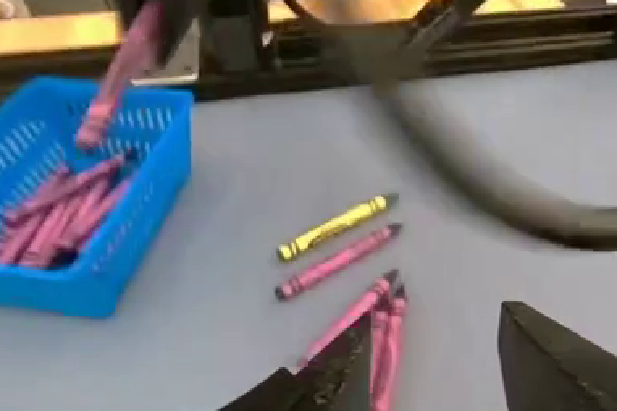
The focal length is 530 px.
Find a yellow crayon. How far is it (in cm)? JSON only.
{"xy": [370, 207], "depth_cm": 33.8}
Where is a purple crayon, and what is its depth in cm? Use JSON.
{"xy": [381, 237], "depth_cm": 32.4}
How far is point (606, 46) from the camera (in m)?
0.467
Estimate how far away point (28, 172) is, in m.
0.335
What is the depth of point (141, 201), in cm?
29.0
